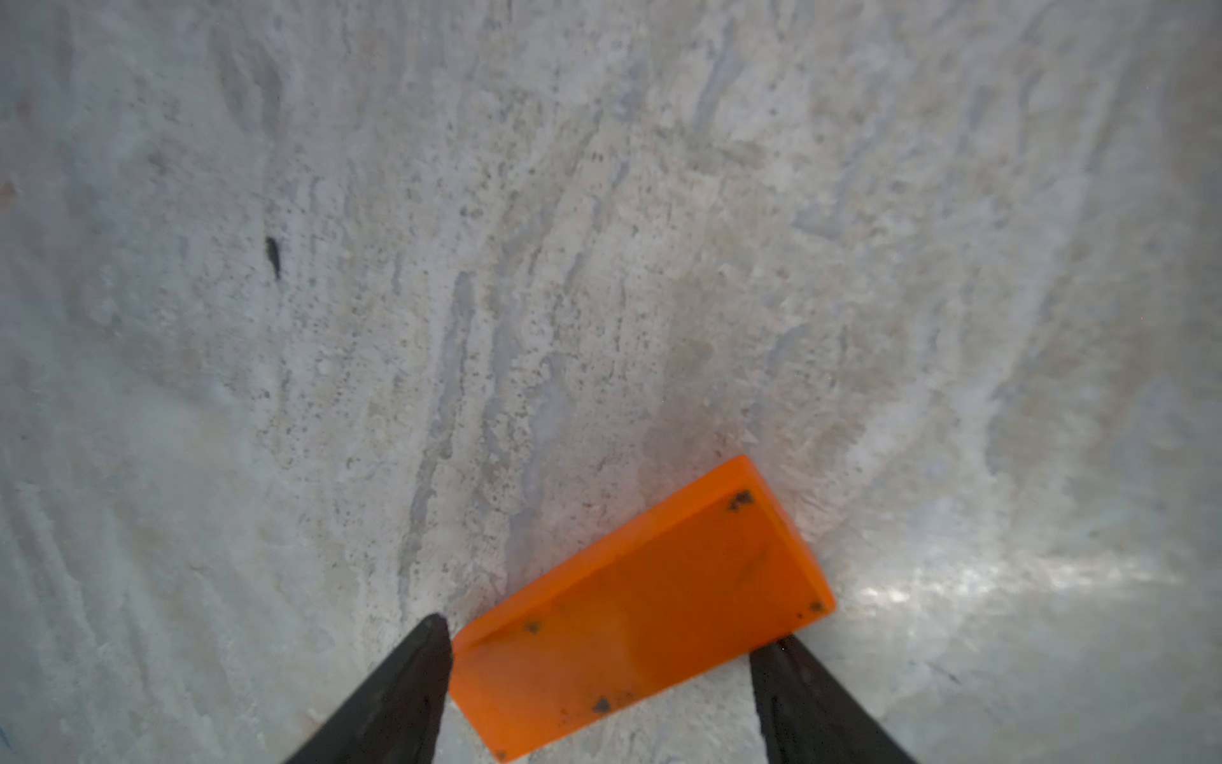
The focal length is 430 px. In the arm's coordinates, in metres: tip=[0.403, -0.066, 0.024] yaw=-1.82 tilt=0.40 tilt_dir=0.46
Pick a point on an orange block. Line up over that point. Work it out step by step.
Orange block: at (635, 615)
Going straight down, the gripper lands at: (602, 630)
Offset right in the image ≈ 0.009 m
Offset up in the image ≈ 0.009 m
Image right, in the arm's axes = (cos(yaw), sin(yaw)) = (cos(-1.82), sin(-1.82)) = (-0.247, -0.969)
Image up, in the arm's axes = (-sin(yaw), cos(yaw)) = (0.969, -0.247)
Move = offset right × image right + offset up × image up = 0.009 × (-0.247, -0.969) + 0.009 × (0.969, -0.247) = (0.006, -0.011) m
Goal = tip + move = (0.403, -0.066) + (0.006, -0.011) = (0.409, -0.077) m
Distance to move = √(0.006² + (-0.011)²) = 0.013 m
Lined up already (within 0.02 m)? 0.013 < 0.02, so yes
